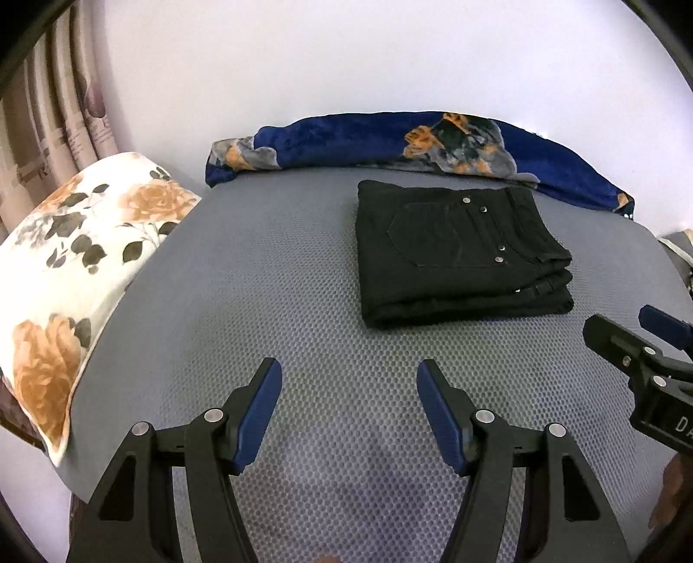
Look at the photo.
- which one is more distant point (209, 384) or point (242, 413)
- Point (209, 384).
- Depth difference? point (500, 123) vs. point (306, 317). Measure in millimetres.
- 109 mm.
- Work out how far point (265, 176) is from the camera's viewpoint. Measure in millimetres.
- 494 mm.
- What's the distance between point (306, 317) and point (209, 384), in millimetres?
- 118 mm.
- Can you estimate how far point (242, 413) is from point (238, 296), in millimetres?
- 234 mm.
